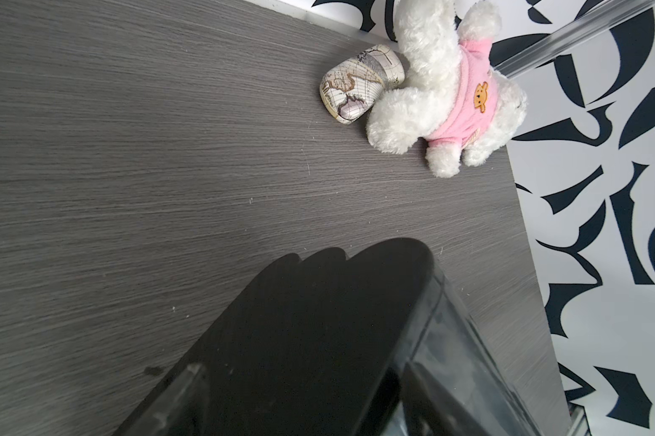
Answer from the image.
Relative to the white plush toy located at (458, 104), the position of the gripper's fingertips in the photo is lower.
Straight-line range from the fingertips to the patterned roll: 0.333 m.
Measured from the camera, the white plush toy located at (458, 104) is 0.388 m away.
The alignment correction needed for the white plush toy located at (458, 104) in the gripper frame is 0.219 m to the right and 0.048 m up.
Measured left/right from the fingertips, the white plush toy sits 0.219 m to the right.
